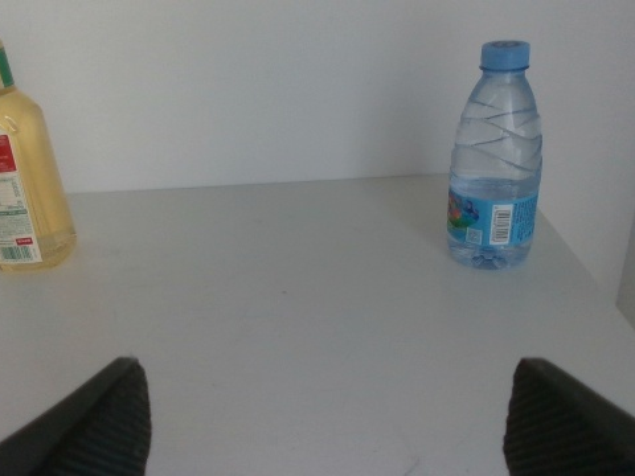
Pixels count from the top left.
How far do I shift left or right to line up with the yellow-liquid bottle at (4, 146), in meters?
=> 0.228 m to the left or so.
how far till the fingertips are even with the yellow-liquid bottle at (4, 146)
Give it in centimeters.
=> That'd be 34.4 cm.
